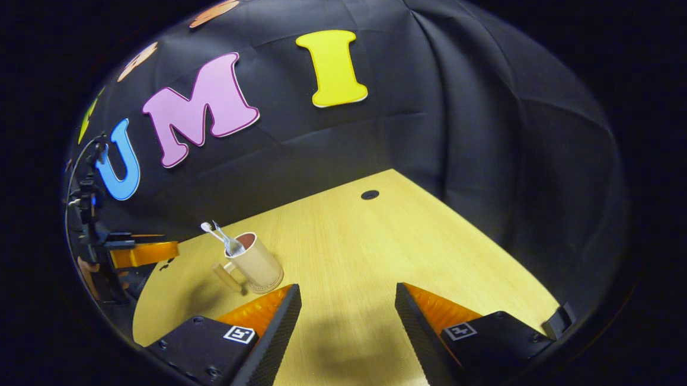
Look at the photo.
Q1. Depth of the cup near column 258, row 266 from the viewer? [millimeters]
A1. 288 millimeters.

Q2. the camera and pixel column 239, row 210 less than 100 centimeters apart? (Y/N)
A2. Y.

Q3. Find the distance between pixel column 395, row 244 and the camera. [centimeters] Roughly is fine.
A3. 33 centimeters.

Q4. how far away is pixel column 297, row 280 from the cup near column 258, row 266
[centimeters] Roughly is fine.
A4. 8 centimeters.

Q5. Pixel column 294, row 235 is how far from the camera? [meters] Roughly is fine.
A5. 0.44 meters.

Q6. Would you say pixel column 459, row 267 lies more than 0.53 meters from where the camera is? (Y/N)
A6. N.

